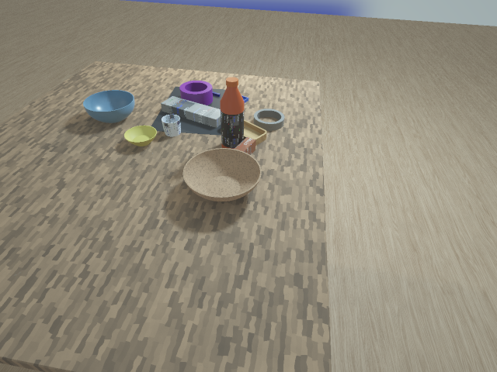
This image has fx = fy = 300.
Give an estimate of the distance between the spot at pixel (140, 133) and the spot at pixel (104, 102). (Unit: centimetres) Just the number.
21.9
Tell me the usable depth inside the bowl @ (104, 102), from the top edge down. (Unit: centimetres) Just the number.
5.6
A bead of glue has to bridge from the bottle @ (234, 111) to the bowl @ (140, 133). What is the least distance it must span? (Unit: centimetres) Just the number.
18.1
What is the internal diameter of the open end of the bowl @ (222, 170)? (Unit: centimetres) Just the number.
17.0
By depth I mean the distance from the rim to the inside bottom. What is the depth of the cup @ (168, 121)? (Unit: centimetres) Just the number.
4.0
